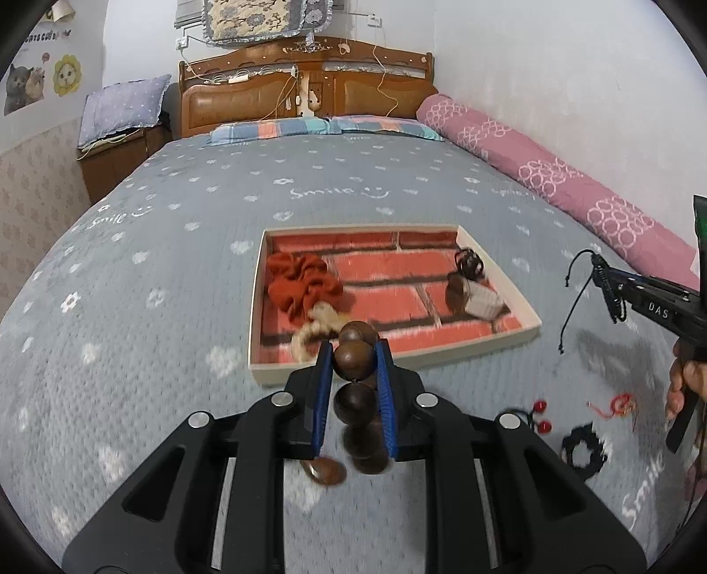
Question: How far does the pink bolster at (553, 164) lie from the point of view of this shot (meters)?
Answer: I'd say 0.814 m.

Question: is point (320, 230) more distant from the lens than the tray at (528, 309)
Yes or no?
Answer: Yes

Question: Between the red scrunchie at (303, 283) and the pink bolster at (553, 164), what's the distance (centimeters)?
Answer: I get 111.2 cm.

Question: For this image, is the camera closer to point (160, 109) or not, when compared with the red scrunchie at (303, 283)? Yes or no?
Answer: No

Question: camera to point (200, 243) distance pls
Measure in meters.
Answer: It's about 0.425 m away.

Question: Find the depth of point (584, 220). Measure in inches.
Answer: Roughly 24.8 in from the viewpoint.

